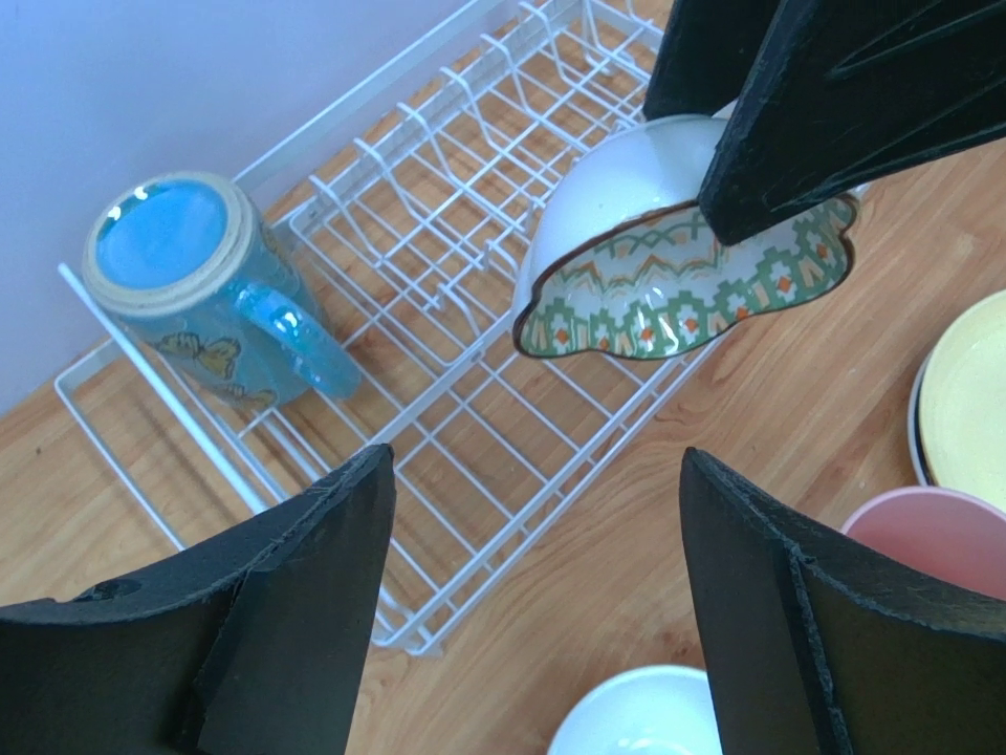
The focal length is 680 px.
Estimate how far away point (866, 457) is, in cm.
40.6
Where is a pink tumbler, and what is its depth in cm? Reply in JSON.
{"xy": [933, 527], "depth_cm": 28.9}
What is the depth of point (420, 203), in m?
0.500
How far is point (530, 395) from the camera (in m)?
0.439
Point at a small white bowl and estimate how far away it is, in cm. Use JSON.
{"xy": [643, 714], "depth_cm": 33.1}
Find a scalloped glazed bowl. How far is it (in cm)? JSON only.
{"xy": [635, 286], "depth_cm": 16.2}
